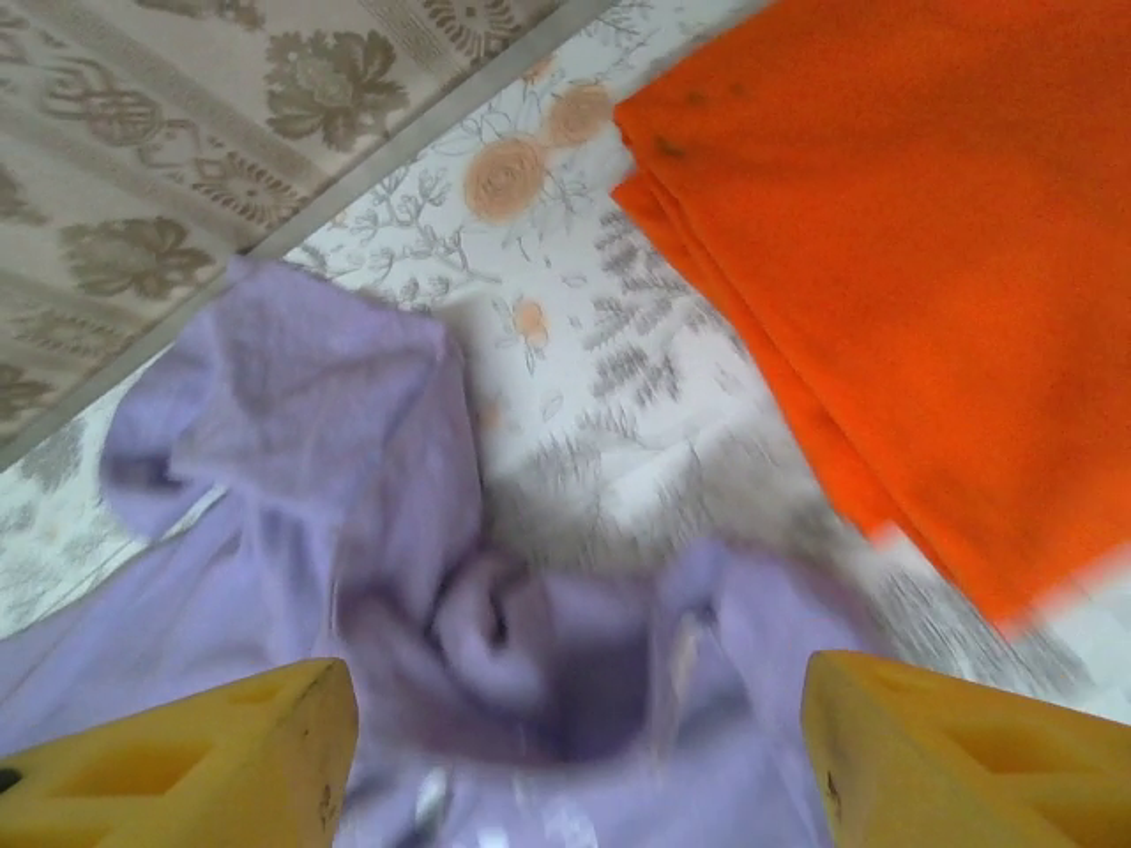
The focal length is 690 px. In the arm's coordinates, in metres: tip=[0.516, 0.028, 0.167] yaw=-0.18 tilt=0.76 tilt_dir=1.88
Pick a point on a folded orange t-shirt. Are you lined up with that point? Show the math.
Folded orange t-shirt: at (902, 248)
Spot straight below the gripper: (741, 626)
Error right in the picture: about 0.054 m
Error up in the picture: about 0.109 m
Picture right, in the arm's axes = (cos(yaw), sin(yaw)) = (cos(-0.18), sin(-0.18)) = (0.984, -0.179)
Picture up, in the arm's axes = (-sin(yaw), cos(yaw)) = (0.179, 0.984)
Move = error right * picture right + error up * picture up = 0.054 * (0.984, -0.179) + 0.109 * (0.179, 0.984) = (0.073, 0.098) m
New position = tip + move = (0.516, 0.028) + (0.073, 0.098) = (0.589, 0.126) m
Length of the move = sqrt(0.073^2 + 0.098^2) = 0.122 m
Lined up (within 0.02 m)? 0.122 >= 0.02, so no
